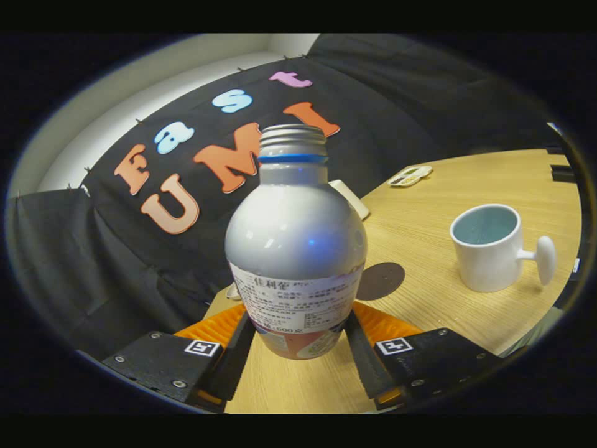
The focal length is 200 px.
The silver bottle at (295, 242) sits 2.8 inches from the camera.
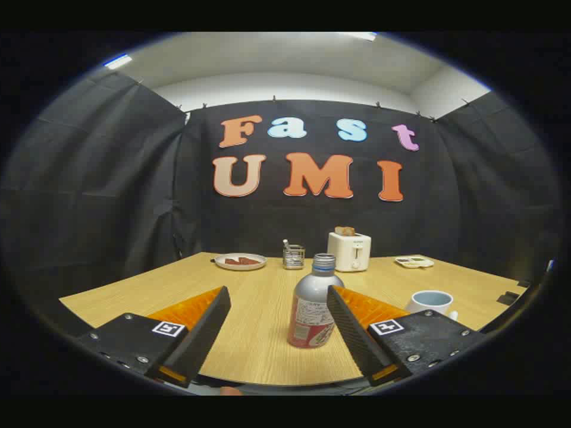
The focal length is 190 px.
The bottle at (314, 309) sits 7.8 inches from the camera.
